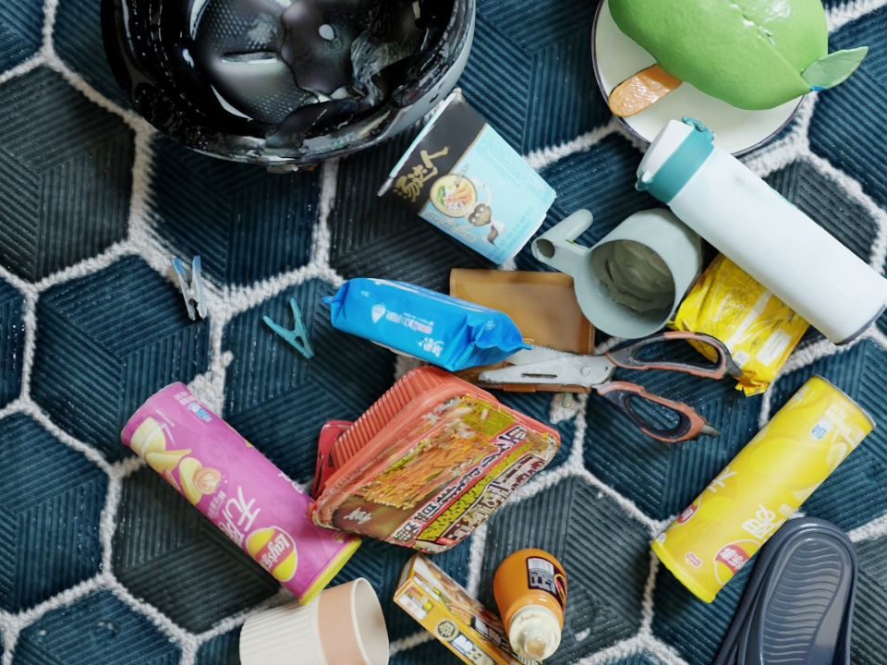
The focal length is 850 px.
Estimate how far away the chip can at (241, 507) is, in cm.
72.2
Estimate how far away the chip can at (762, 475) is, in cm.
74.6
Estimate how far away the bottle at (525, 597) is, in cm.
71.0
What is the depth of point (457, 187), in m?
0.65
